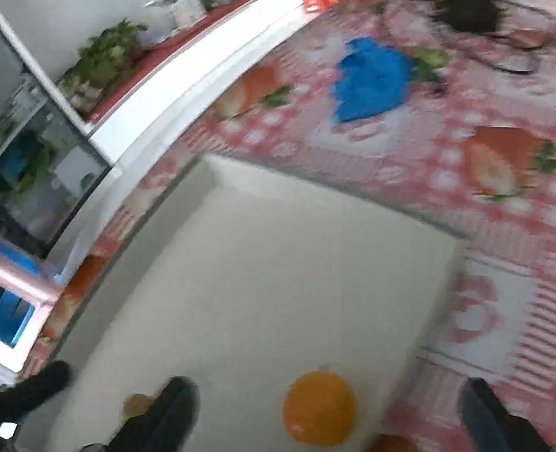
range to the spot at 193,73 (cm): 161.1
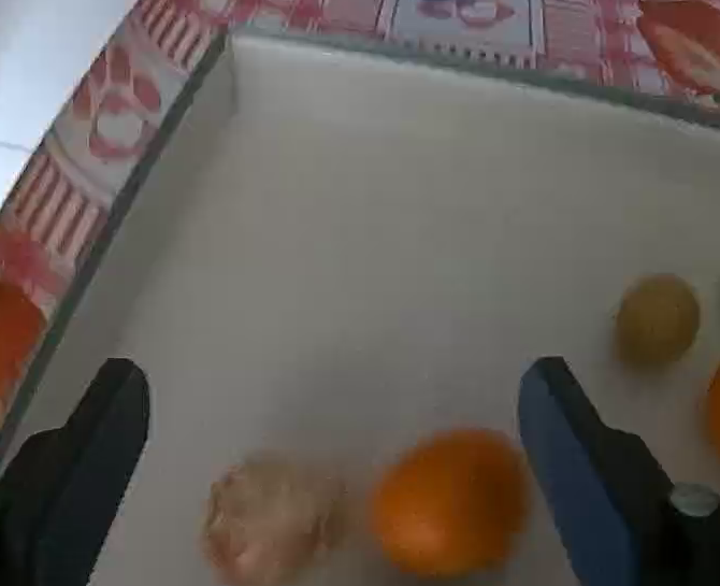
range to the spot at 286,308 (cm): 19.4
